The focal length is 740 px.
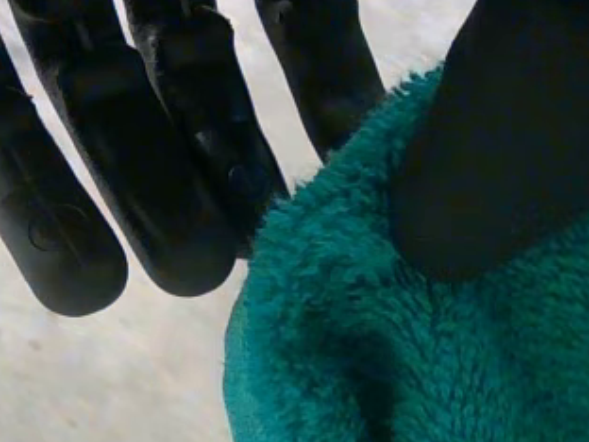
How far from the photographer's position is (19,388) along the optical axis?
0.629m

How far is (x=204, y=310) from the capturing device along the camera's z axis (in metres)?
0.659

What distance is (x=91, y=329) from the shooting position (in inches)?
25.76

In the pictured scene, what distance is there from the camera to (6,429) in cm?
61.1

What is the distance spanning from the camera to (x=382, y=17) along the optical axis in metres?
0.813

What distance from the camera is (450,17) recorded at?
80.7cm
